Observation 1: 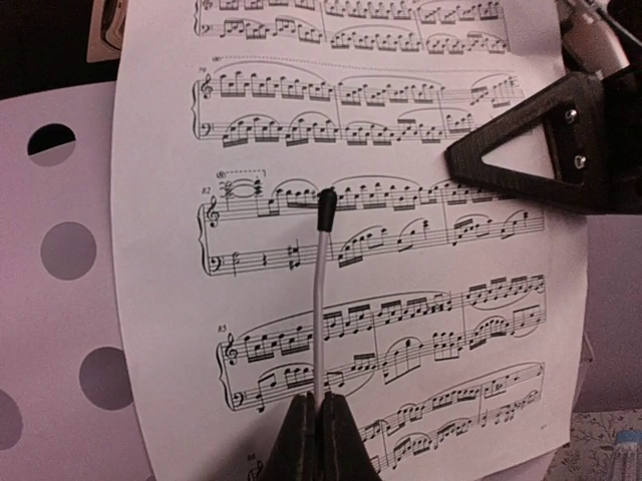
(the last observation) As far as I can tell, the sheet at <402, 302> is 13.2 cm from the camera.
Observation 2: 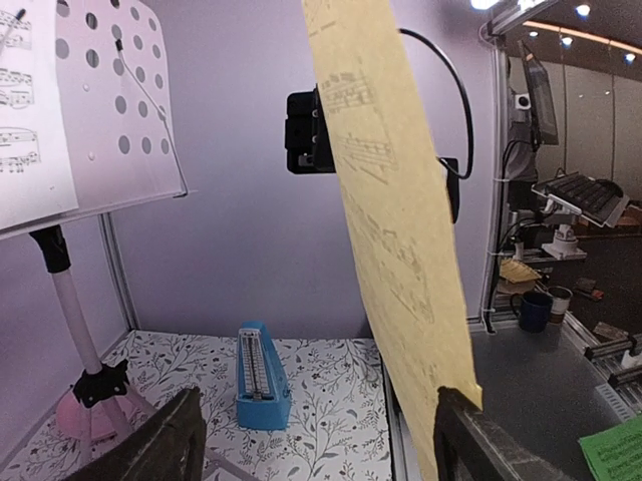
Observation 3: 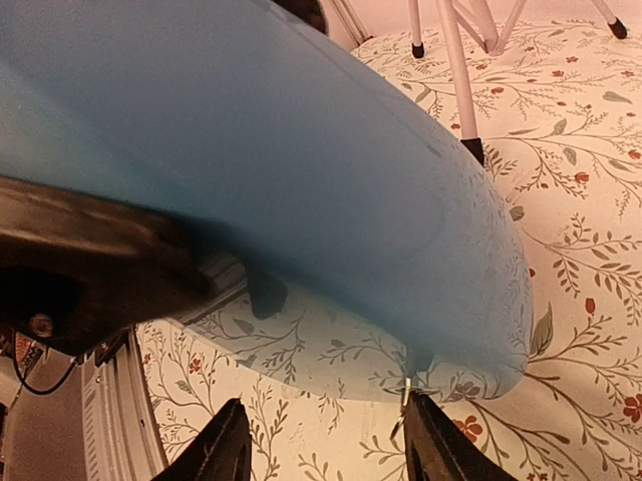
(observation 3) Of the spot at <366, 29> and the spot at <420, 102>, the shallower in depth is the spot at <420, 102>.
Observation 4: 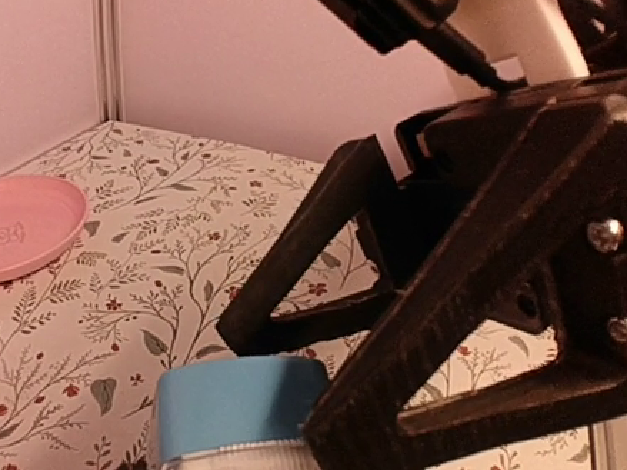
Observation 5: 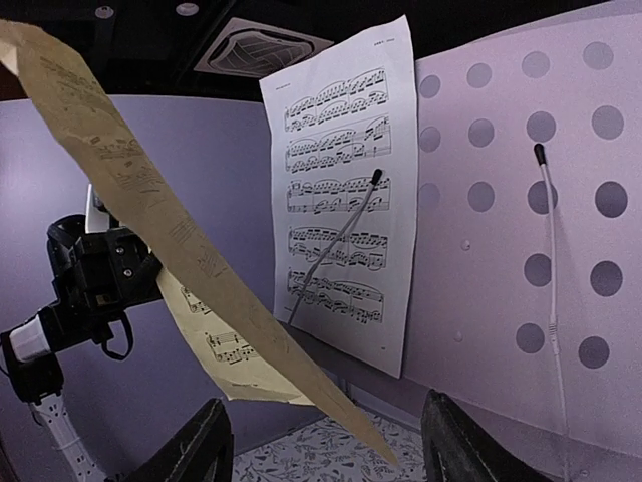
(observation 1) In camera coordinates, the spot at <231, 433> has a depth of 10.6 cm.
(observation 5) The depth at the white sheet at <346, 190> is 31.0 cm.
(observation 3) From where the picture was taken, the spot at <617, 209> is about 16.3 cm away.
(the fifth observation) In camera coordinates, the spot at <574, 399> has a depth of 14.8 cm.
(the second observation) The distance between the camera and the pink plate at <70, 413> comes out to 51.2 cm.
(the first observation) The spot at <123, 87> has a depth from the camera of 11.3 cm.
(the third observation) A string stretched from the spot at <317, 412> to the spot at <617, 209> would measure 23.4 cm.
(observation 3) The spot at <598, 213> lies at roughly 17.1 cm from the camera.
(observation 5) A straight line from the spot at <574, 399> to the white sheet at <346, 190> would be 24.8 cm long.
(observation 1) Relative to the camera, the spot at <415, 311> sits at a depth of 13.2 cm.
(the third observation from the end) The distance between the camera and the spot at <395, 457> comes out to 15.2 cm.
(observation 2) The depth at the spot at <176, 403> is 8.1 cm.
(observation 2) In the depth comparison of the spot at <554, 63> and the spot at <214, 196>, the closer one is the spot at <214, 196>.
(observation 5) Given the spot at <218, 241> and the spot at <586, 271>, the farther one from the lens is the spot at <218, 241>.
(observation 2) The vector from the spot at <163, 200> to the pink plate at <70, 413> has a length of 56.3 cm.
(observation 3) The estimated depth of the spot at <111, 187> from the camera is 3.9 cm.
